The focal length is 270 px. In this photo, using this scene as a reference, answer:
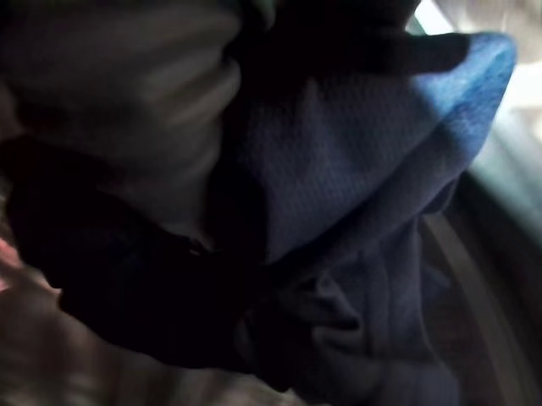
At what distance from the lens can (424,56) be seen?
5.4 centimetres

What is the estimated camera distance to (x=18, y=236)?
80mm

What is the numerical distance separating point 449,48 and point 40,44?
0.246ft

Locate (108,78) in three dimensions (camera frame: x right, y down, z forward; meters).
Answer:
(-0.025, -0.023, 0.045)

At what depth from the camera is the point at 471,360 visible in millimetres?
159

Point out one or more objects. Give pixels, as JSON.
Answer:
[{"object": "crumpled blue garment", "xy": [356, 168]}]

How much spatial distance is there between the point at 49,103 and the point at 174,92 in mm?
23

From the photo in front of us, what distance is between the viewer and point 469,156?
62mm

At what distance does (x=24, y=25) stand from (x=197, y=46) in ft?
0.087

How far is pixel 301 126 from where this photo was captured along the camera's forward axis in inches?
2.11

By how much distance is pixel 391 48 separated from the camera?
0.052 meters

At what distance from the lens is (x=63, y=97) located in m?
0.048

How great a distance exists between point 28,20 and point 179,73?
0.023 metres

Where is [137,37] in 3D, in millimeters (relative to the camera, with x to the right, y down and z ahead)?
(-19, -28, 43)

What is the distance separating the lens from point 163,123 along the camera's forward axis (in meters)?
0.052
